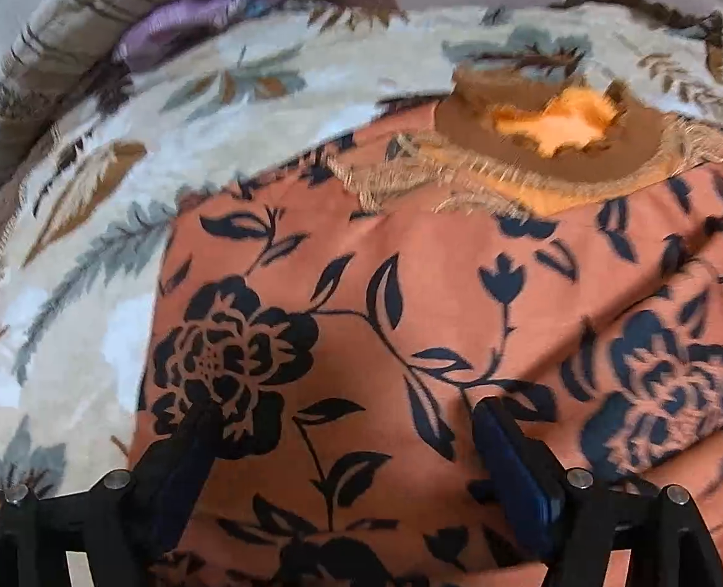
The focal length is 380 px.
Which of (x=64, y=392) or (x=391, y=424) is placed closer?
(x=391, y=424)

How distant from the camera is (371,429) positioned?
12.5 cm

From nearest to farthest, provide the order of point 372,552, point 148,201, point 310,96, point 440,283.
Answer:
point 372,552, point 440,283, point 148,201, point 310,96

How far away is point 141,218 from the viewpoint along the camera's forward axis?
9.04 inches

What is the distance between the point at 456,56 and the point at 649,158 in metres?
0.188

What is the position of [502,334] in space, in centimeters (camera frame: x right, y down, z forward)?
(5.3, 1.5, 13.5)

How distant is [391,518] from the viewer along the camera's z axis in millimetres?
103

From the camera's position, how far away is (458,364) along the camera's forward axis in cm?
13.4

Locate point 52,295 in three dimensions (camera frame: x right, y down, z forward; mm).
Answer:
(-236, 0, 220)

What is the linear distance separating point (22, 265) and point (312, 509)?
36.3 centimetres

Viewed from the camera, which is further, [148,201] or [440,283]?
[148,201]

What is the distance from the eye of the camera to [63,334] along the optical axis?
194 millimetres

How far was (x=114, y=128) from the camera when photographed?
0.325m

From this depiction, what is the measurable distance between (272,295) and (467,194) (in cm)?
11.0

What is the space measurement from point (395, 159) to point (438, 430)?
5.85 inches

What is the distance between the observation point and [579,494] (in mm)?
65

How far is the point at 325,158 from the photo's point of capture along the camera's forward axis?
0.714 feet
